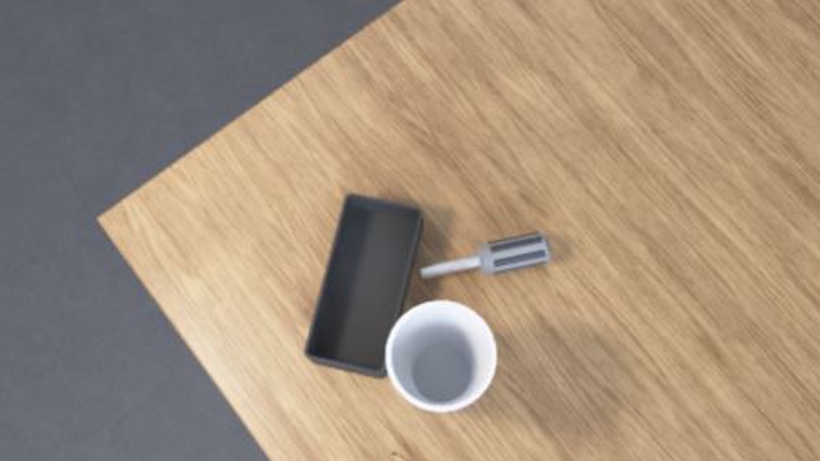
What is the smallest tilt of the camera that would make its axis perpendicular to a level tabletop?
16 deg
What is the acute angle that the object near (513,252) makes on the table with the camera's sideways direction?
12 deg
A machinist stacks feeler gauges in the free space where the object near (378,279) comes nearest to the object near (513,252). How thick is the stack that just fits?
6 millimeters
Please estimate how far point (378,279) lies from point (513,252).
109 millimeters
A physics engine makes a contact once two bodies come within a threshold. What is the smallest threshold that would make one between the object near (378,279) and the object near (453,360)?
11 millimeters
